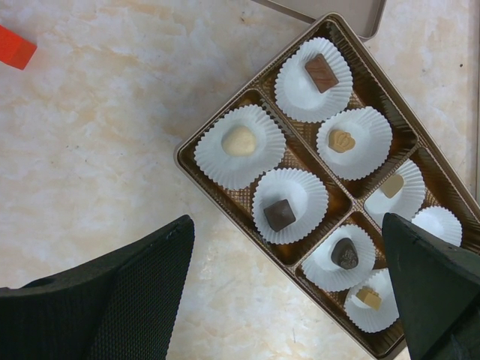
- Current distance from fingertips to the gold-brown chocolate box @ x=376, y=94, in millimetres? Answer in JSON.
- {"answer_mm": 230}
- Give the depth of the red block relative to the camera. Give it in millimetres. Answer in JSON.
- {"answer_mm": 259}
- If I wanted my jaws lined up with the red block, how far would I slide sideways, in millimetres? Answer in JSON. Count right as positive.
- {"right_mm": -232}
